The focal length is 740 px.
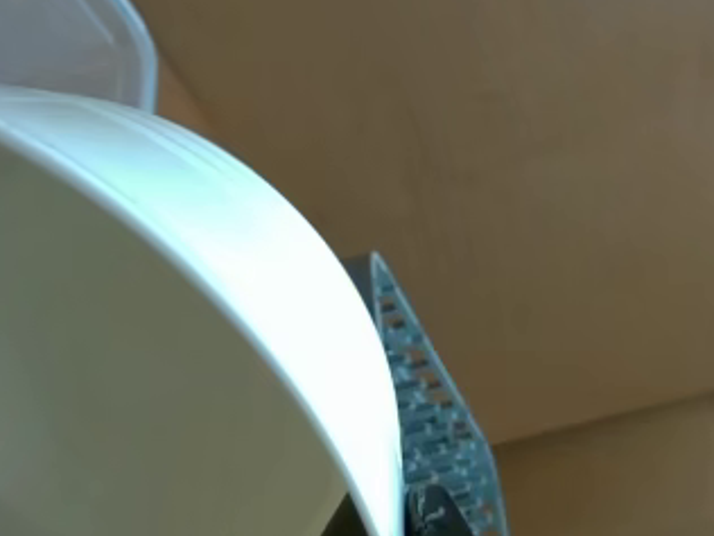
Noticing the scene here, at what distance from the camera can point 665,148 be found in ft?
2.43

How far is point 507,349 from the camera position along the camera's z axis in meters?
1.04

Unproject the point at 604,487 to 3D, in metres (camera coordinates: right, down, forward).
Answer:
(0.418, 0.369, 1.218)

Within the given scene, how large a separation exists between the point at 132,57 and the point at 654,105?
527 mm

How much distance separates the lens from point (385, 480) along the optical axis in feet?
0.26

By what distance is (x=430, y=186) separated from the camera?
764 mm

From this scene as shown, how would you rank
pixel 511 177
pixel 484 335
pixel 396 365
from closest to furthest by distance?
1. pixel 511 177
2. pixel 396 365
3. pixel 484 335

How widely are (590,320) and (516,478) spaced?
0.41 meters

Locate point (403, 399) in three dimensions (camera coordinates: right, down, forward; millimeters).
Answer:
(57, 156, 880)

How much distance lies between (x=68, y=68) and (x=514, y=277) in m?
0.65

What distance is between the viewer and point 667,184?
0.79 m

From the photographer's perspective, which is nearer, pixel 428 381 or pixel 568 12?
pixel 568 12

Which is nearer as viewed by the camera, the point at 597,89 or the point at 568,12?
the point at 568,12

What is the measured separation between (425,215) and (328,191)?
0.372 feet

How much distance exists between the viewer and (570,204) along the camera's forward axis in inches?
31.59

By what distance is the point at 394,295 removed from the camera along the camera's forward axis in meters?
0.75

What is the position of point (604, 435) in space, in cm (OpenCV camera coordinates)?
(43.2, 29.1, 125.9)

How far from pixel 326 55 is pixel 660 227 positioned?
462mm

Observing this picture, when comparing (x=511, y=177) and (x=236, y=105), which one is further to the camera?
(x=511, y=177)

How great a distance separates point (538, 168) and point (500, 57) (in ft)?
0.50

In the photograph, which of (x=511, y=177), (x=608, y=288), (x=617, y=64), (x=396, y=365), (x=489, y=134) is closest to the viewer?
(x=617, y=64)

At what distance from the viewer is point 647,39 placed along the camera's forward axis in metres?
0.63

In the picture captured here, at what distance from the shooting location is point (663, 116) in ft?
2.32
